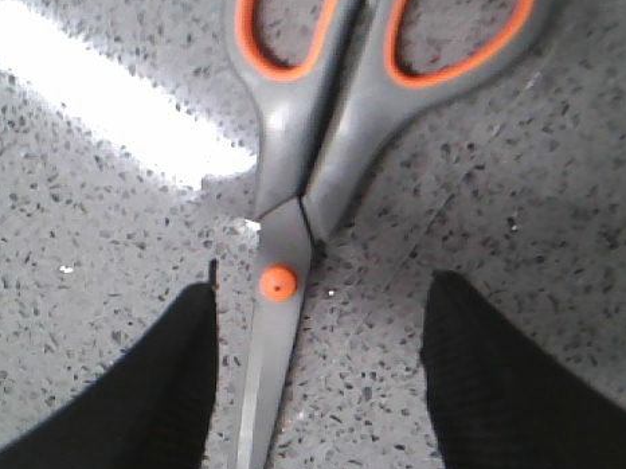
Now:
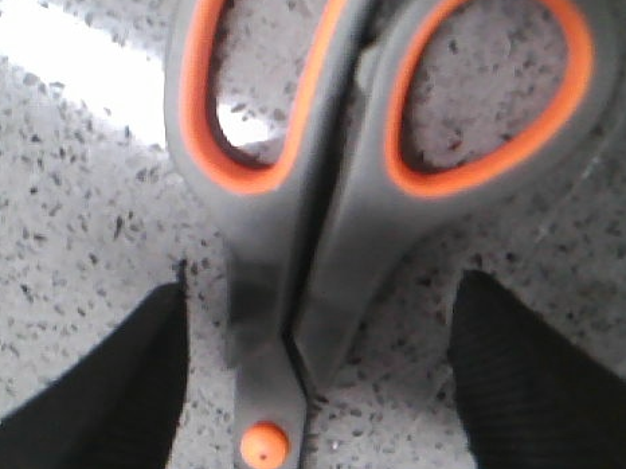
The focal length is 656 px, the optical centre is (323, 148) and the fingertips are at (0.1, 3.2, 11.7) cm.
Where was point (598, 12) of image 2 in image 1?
out of view
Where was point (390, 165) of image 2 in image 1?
[387, 64]
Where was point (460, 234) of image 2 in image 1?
[434, 128]
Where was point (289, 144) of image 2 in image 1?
[314, 46]
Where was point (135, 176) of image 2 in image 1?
[192, 72]
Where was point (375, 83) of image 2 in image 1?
[381, 1]
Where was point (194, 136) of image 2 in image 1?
[243, 35]
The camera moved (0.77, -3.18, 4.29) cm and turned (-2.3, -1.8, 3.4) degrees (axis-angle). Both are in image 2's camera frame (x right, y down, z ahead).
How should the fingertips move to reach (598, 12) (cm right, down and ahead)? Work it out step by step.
Same point in image 1: out of view, so can't triangulate
Depth: about 11.2 cm
Right of the camera = (x - centre x) * depth / focal length = (598 - 323) * 11.2 / 656 = 4.7 cm
Down from the camera = (y - centre y) * depth / focal length = (12 - 148) * 11.2 / 656 = -2.3 cm
Offset = (right, down, depth) - fingertips = (4.7, -2.3, 11.2) - (0.1, 3.2, 11.7) = (4.6, -5.5, -0.5) cm
Between the fingers? no
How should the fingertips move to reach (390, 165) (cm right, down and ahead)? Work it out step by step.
Same point in image 1: (387, 64)
Lens distortion: small
Without the rotation = (387, 64) rotated by (2.3, 1.8, -3.4) degrees = (402, 32)
Parallax in y = 32 - 165 = -133 px
Pixels from centre = 32 - 148 = -116 px
Depth = (focal length * move down - pixels from centre * move ahead) / parallax = (656 * (-3.18) - (-116) * 4.29) / (-133) = (-2086.08 - (-497.64)) / (-133) = -1588.44 / (-133) = 11.9 cm
Right of the camera = (x - centre x) * depth / focal length = (390 - 323) * 11.9 / 656 = 1.2 cm
Down from the camera = (y - centre y) * depth / focal length = (165 - 148) * 11.9 / 656 = 0.3 cm
Offset = (right, down, depth) - fingertips = (1.2, 0.3, 11.9) - (0.1, 3.2, 11.7) = (1.1, -2.9, 0.2) cm
Between the fingers? no
